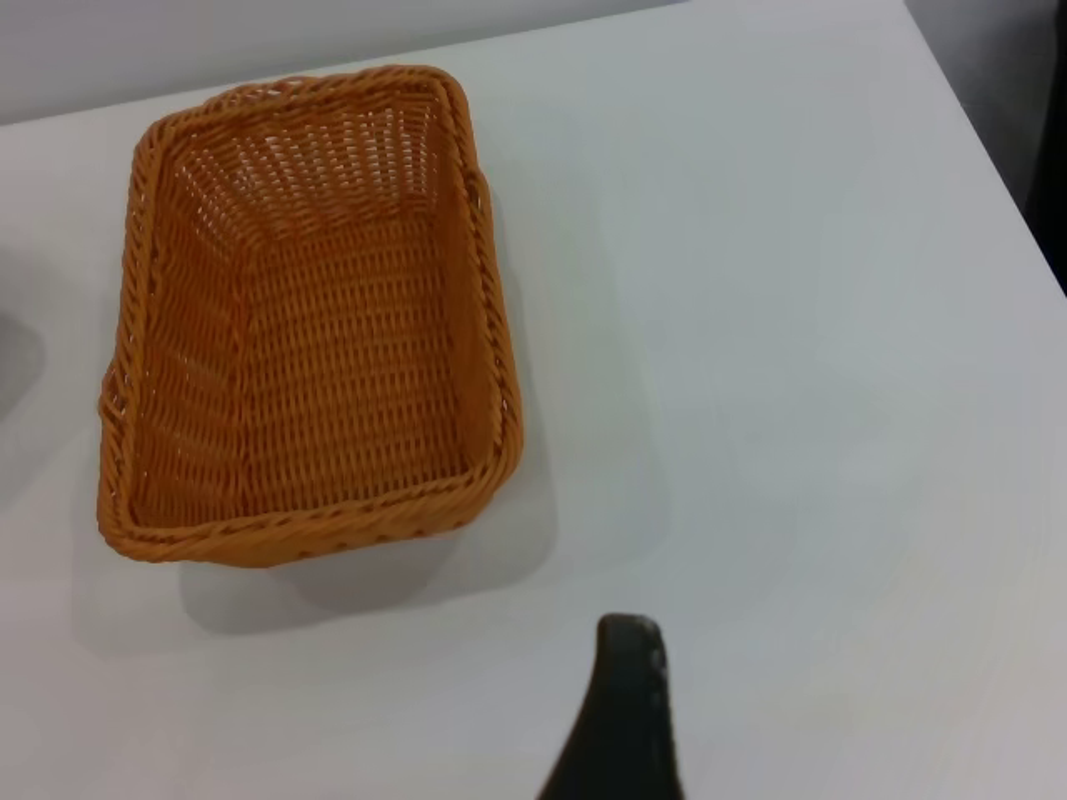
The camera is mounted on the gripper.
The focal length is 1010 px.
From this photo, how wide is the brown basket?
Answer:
Somewhere near 20.3 centimeters.
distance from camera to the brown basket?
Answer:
60.0 centimeters.
